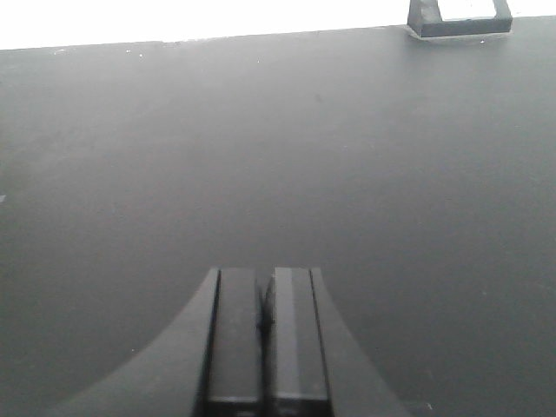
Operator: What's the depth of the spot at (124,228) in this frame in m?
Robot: 0.360 metres.
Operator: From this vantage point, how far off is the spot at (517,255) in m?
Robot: 0.309 metres.
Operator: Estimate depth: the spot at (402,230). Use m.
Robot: 0.334 metres.
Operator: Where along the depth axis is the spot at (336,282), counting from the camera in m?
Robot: 0.296 metres.
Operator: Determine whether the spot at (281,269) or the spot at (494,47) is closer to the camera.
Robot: The spot at (281,269).
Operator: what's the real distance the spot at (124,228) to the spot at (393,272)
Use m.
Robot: 0.217 metres.
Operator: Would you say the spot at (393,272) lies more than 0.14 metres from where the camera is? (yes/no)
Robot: Yes.
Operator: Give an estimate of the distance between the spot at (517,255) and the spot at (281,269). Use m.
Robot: 0.266 metres.
